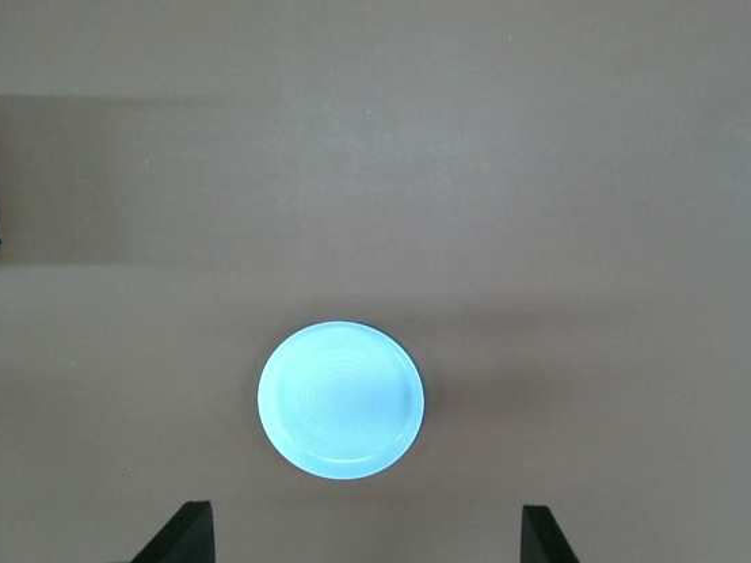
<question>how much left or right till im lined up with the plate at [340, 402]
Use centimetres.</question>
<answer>left 6.1 centimetres</answer>
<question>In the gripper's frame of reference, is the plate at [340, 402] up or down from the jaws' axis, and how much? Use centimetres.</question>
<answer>down 7.6 centimetres</answer>
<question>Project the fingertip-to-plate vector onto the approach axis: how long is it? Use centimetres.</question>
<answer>approx. 43.2 centimetres</answer>
